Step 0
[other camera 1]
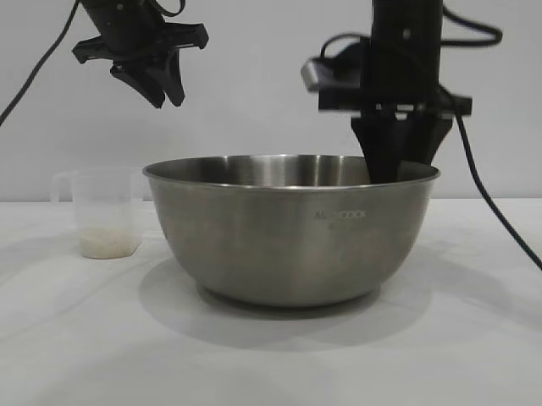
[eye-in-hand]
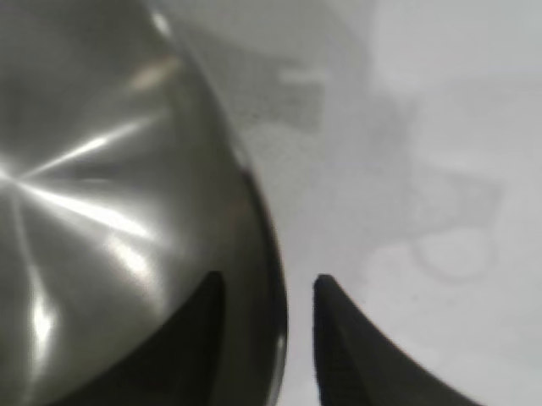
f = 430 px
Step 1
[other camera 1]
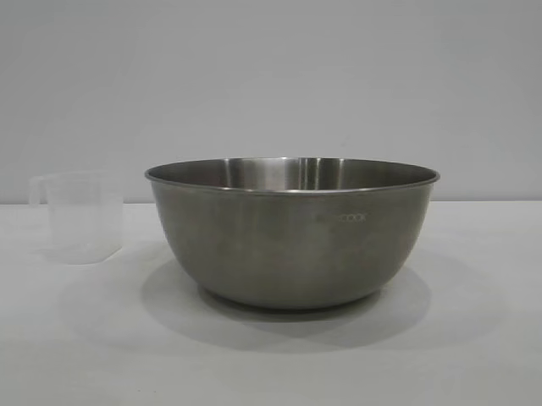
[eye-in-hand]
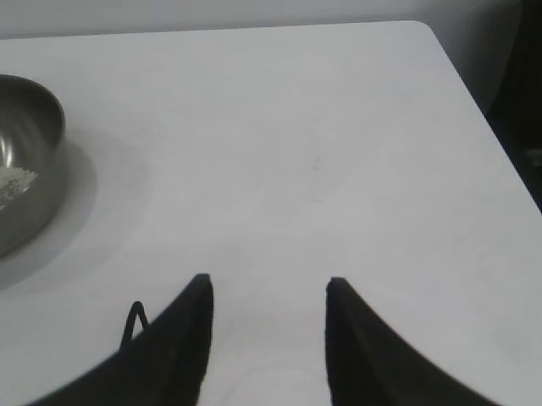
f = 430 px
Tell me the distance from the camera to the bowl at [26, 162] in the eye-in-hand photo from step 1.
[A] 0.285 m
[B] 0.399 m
B
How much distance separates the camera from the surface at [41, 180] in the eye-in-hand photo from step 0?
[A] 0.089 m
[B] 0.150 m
B
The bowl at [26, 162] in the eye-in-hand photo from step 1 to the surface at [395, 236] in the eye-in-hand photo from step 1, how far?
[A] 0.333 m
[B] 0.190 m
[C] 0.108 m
A
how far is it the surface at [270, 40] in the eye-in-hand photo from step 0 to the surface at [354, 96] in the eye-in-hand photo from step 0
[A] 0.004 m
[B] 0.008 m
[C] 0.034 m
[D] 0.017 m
C
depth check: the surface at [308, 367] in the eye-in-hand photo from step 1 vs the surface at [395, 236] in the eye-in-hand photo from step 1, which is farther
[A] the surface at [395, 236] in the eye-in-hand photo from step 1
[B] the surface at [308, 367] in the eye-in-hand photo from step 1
A
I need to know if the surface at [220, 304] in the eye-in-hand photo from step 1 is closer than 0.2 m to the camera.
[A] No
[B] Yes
A
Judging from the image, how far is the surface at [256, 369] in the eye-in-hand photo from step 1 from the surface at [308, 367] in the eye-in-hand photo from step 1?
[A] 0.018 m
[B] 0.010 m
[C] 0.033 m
C
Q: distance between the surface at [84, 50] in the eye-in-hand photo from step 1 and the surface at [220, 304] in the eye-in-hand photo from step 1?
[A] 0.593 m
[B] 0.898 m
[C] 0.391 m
C
